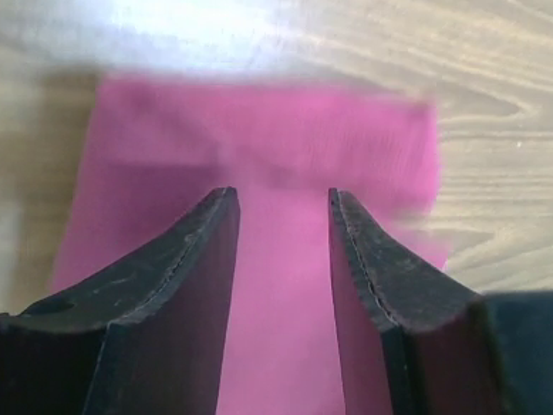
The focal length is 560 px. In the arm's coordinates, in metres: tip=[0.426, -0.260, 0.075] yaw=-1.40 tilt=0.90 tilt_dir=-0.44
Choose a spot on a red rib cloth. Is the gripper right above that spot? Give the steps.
Red rib cloth: at (165, 141)
Where the gripper would land: (201, 165)
Error right in the image ≈ -0.013 m
Error up in the image ≈ 0.009 m
Image right, in the arm's axes = (cos(yaw), sin(yaw)) = (cos(-1.40), sin(-1.40)) = (0.170, -0.985)
Image up, in the arm's axes = (-sin(yaw), cos(yaw)) = (0.985, 0.170)
Move = error right × image right + error up × image up = -0.013 × (0.170, -0.985) + 0.009 × (0.985, 0.170) = (0.007, 0.014) m
Goal = tip + move = (0.426, -0.260) + (0.007, 0.014) = (0.433, -0.246) m
Length of the move = √(0.007² + 0.014²) = 0.016 m
Lined up (within 0.02 m)? 0.016 < 0.02, so yes
